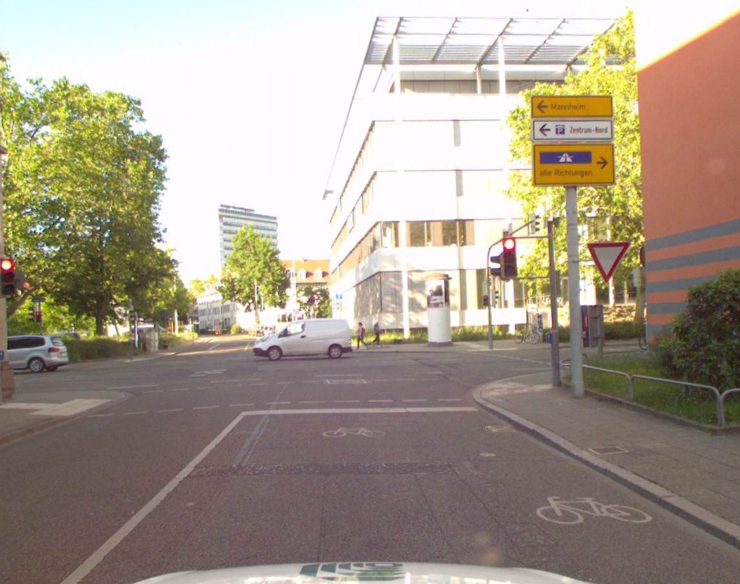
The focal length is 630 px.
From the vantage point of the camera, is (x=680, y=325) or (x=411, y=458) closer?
(x=411, y=458)

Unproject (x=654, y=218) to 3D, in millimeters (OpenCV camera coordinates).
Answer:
(7513, -1885, 17191)

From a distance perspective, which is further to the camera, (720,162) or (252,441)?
(720,162)

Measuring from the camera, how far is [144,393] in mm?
16082

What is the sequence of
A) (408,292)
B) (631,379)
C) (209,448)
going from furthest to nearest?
(408,292) → (631,379) → (209,448)

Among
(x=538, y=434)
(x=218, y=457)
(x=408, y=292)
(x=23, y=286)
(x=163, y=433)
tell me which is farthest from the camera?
(x=408, y=292)

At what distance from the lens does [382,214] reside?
156 ft

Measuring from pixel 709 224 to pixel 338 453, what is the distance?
11672mm

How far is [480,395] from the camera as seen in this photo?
13.2 meters

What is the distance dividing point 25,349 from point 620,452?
1050 inches

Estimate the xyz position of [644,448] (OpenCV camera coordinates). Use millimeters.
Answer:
(3102, 1763, 7202)

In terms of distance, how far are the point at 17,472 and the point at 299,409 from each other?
195 inches

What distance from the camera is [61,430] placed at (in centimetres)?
1047

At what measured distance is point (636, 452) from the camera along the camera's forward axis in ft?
23.3

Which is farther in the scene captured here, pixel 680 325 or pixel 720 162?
pixel 720 162

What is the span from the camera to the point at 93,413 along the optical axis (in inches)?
494

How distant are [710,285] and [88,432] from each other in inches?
384

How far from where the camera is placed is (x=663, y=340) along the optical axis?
32.9 feet

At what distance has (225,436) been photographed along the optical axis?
874 cm

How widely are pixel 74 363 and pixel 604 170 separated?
2487 centimetres

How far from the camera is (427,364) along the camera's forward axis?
855 inches

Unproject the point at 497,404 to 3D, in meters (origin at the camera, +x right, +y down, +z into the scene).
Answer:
(2.28, 2.03, 11.37)

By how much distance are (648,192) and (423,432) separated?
38.4 feet
